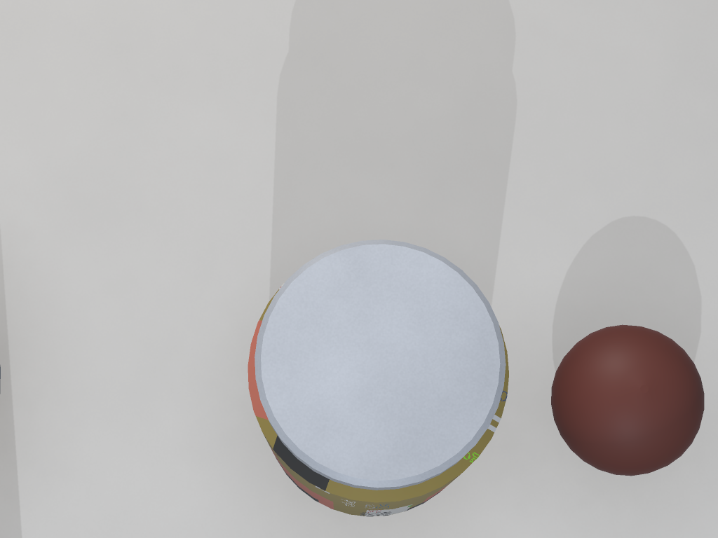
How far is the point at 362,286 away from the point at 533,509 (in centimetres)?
15.2

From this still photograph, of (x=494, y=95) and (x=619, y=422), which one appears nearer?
(x=619, y=422)

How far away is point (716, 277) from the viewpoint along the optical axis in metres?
0.52

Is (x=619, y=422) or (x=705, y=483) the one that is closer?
(x=619, y=422)

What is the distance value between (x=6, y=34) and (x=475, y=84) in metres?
0.20

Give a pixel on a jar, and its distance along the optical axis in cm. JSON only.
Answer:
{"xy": [377, 376], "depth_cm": 39.1}

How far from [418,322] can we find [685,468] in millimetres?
168

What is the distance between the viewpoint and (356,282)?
1.307 ft

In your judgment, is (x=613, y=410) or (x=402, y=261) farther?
(x=613, y=410)

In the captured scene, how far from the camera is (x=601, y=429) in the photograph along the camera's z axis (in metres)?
0.46

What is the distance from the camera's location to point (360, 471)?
0.38m

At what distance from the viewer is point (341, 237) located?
0.53 meters

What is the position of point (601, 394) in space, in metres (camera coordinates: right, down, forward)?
(0.087, 0.045, 0.458)

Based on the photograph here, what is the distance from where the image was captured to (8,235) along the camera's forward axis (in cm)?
52.4

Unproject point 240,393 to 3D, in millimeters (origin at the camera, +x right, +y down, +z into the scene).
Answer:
(-47, 50, 510)

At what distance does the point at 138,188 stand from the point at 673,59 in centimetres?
23.4

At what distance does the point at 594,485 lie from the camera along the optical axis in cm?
50.3

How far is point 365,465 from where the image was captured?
1.263ft
